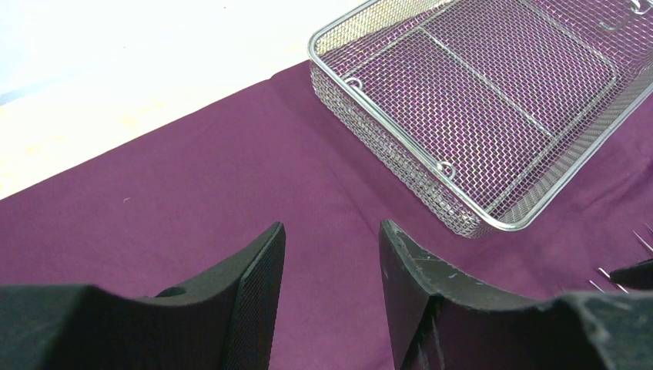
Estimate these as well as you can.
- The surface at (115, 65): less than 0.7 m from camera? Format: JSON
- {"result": true}
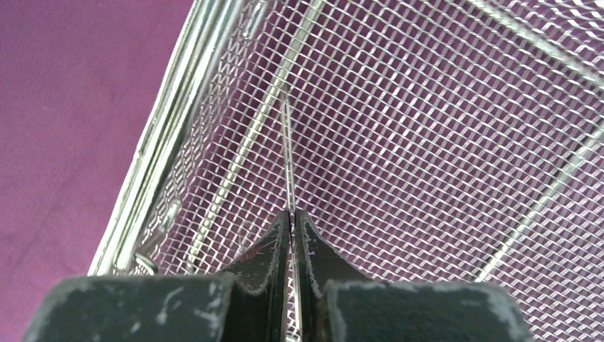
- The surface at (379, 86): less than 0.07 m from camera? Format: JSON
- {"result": false}
